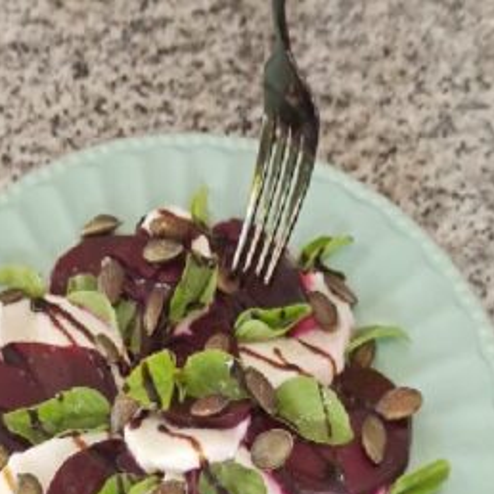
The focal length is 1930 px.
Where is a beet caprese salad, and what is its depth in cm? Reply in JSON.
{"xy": [180, 454], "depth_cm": 57.3}
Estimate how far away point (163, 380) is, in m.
0.581
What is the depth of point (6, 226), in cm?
66.2
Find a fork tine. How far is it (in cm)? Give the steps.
Position in the image: (257, 184)
Edge pixels: (234, 269), (272, 117)
Size in pixels = √((272 − 234)² + (269 − 117)²) = 157 px
Physical size ≈ 5.1 cm
Depth = focal length × physical size ÷ size in pixels = 1930 × 5.1 ÷ 157 = 62.7 cm
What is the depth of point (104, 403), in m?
0.590
